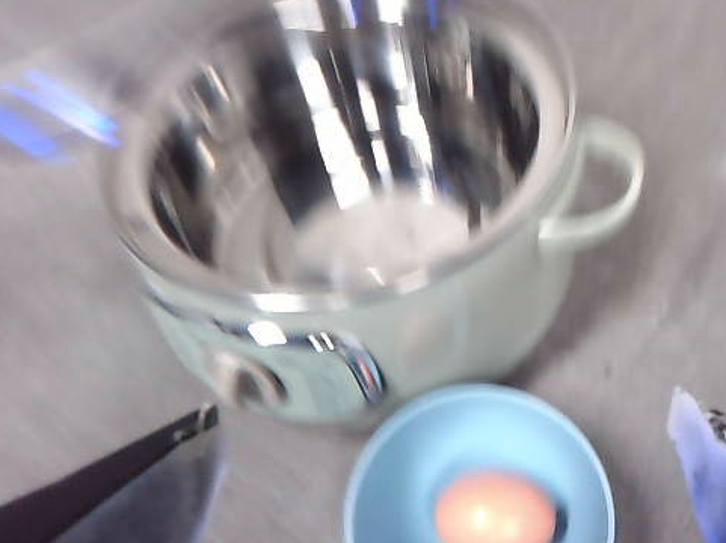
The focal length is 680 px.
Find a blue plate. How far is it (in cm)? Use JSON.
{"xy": [458, 430], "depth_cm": 35.3}
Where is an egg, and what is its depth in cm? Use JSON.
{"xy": [494, 516], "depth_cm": 32.1}
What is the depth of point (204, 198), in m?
0.393
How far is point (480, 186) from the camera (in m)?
0.434
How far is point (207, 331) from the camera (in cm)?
30.7
